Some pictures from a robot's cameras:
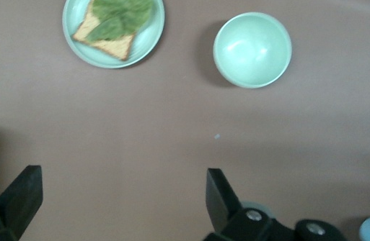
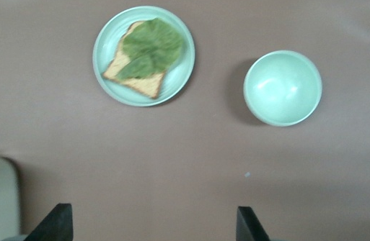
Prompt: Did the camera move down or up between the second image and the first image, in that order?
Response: down

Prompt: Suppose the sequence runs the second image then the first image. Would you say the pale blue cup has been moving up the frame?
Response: yes

